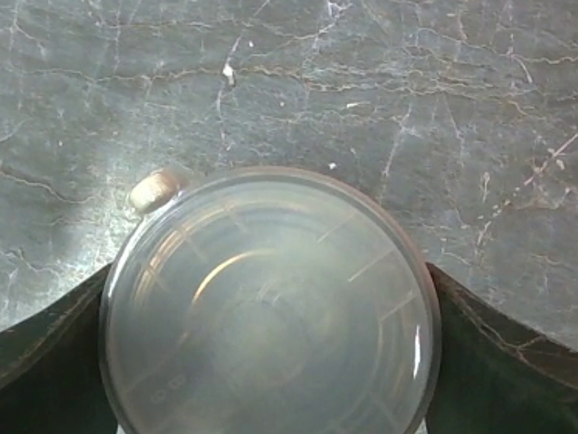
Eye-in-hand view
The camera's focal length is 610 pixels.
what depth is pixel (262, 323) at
11.8 cm

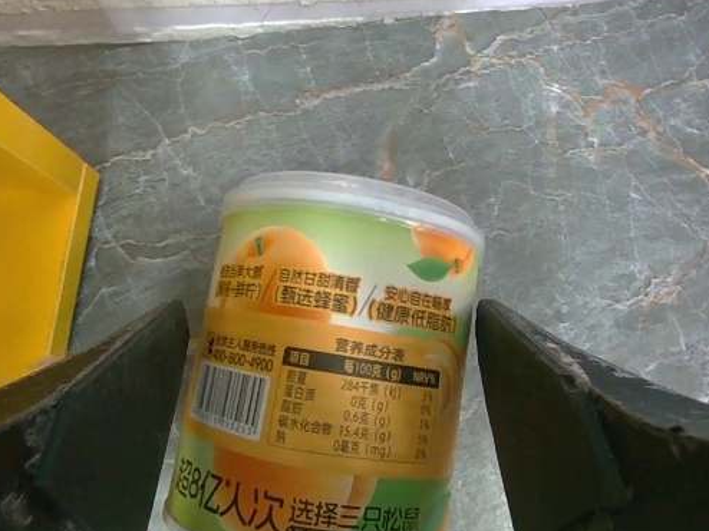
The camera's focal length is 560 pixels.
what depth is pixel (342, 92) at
21.2 cm

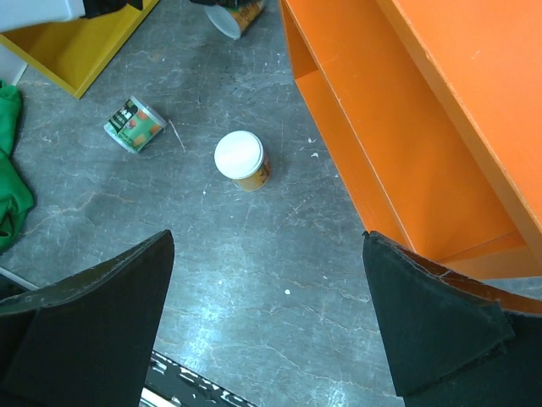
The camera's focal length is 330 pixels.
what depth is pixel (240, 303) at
46.3 cm

